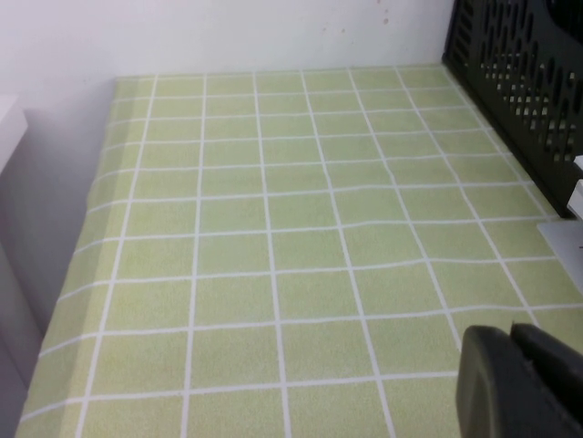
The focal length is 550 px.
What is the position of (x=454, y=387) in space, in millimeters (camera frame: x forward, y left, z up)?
(289, -83, -84)

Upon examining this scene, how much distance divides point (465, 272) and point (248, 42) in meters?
0.32

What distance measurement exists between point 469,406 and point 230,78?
0.49 metres

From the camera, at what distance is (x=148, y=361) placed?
11.74 inches

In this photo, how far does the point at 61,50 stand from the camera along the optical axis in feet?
1.72

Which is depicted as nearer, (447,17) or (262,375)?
(262,375)

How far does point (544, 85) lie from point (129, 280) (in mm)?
320

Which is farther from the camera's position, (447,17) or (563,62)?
(447,17)

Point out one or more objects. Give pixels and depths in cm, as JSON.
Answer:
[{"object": "grey strip", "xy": [27, 237], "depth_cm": 64.6}]

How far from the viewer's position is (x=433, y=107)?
0.52 metres

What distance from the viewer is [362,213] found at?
39.5 centimetres

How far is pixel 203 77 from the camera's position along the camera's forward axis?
1.817 ft

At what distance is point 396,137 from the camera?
474mm

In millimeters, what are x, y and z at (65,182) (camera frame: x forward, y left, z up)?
(612, 250, 45)

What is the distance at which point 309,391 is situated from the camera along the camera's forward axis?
285 mm

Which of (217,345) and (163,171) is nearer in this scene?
(217,345)

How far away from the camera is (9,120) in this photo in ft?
1.71

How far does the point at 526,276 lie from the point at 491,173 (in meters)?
0.11
